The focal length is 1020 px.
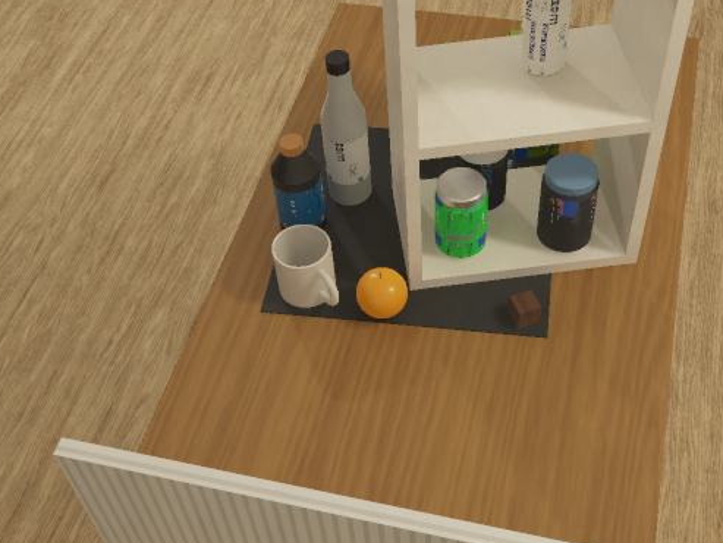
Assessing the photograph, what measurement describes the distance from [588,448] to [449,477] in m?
0.16

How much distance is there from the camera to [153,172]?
254.8cm

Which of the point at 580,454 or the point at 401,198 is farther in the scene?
the point at 401,198

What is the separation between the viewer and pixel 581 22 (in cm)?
282.6

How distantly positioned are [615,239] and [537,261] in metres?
0.11

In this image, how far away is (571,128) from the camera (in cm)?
113.7

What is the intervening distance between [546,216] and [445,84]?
8.54 inches

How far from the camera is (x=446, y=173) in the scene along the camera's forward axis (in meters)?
1.27

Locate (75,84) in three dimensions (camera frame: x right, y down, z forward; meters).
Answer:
(-0.783, -0.512, 2.796)

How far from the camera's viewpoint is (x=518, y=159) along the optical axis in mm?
1459

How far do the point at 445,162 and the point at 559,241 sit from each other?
9.60 inches

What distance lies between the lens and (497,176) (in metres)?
1.31

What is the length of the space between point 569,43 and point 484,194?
0.21 meters

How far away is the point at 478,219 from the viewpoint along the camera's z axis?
127.0 cm

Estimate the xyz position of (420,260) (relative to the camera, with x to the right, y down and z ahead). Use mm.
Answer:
(73, -14, 1273)

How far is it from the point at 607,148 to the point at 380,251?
1.065ft

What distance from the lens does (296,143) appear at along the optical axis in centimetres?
129.1

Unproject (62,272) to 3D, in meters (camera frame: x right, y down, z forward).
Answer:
(-0.691, 0.002, 2.350)

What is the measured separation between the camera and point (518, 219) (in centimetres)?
136.1
